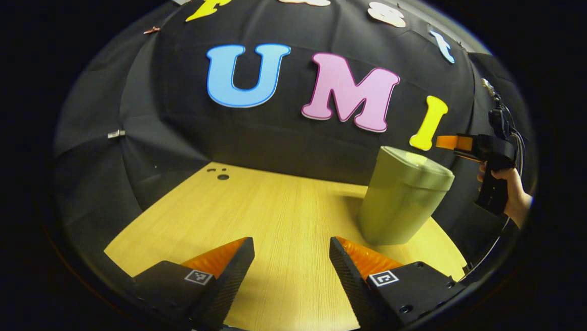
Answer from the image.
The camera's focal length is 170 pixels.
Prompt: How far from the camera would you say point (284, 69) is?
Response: It's about 50.6 cm away.

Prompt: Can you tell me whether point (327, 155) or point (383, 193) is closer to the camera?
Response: point (383, 193)

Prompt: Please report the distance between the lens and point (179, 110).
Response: It's about 56.5 cm away.

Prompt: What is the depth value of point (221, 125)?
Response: 62.9 cm or so.

